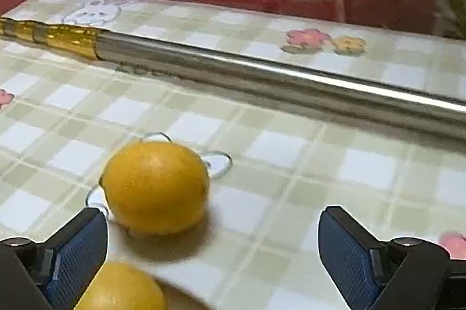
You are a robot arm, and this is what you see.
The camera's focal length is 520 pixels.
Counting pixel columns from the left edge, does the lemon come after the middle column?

no

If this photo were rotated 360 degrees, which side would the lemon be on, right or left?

left

